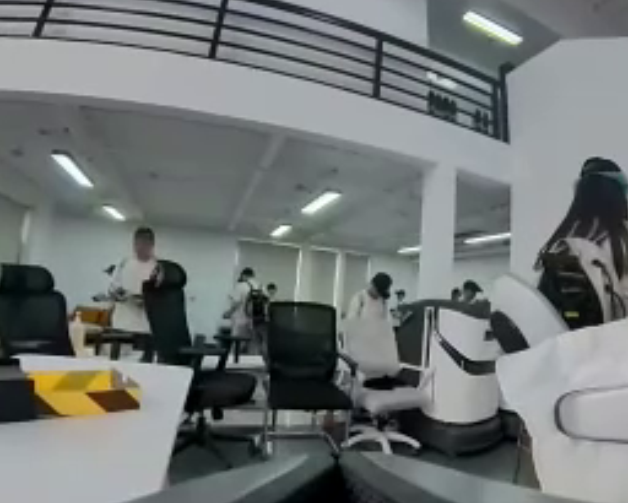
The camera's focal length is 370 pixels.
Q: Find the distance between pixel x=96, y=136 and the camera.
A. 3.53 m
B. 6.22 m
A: A
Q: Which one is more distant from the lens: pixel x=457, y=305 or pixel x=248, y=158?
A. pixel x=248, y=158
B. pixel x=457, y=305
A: A
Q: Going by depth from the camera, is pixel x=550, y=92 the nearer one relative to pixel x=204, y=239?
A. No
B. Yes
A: B
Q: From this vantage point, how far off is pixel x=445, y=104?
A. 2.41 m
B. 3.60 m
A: B
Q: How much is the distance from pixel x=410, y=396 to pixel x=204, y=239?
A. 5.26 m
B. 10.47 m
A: A
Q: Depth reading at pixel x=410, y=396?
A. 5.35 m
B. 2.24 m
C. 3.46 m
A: B
